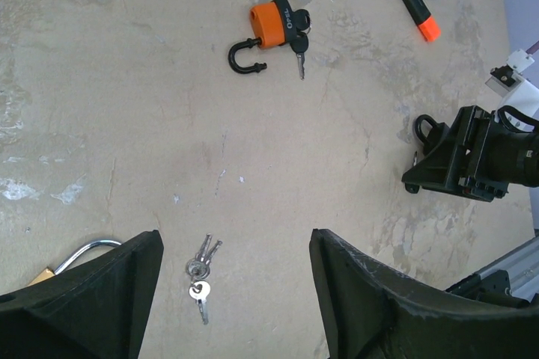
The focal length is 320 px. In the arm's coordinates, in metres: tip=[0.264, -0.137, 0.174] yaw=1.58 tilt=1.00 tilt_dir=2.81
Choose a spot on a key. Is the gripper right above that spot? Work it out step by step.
Key: pixel (199, 288)
Spot straight below the gripper: (161, 223)
Error right in the picture ≈ 0.037 m
Error up in the picture ≈ -0.063 m
Picture right, in the arm's axes = (cos(yaw), sin(yaw)) = (cos(1.58), sin(1.58)) = (-0.009, 1.000)
Picture up, in the arm's axes = (-sin(yaw), cos(yaw)) = (-1.000, -0.009)
Move = error right × picture right + error up × picture up = 0.037 × (-0.009, 1.000) + (-0.063) × (-1.000, -0.009) = (0.063, 0.038) m
New position = tip + move = (0.264, -0.137) + (0.063, 0.038) = (0.327, -0.099) m
Length of the move = √(0.063² + 0.038²) = 0.074 m
Lined up (within 0.02 m)? 0.074 ≥ 0.02, so no
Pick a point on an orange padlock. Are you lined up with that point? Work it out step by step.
Orange padlock: pixel (278, 24)
Spot straight below the gripper: (161, 223)
Error right in the picture ≈ 0.110 m
Error up in the picture ≈ 0.207 m
Picture right, in the arm's axes = (cos(yaw), sin(yaw)) = (cos(1.58), sin(1.58)) = (-0.009, 1.000)
Picture up, in the arm's axes = (-sin(yaw), cos(yaw)) = (-1.000, -0.009)
Move = error right × picture right + error up × picture up = 0.110 × (-0.009, 1.000) + 0.207 × (-1.000, -0.009) = (-0.208, 0.108) m
New position = tip + move = (0.264, -0.137) + (-0.208, 0.108) = (0.056, -0.029) m
Length of the move = √((-0.208)² + 0.108²) = 0.234 m
Lined up (within 0.02 m)? 0.234 ≥ 0.02, so no
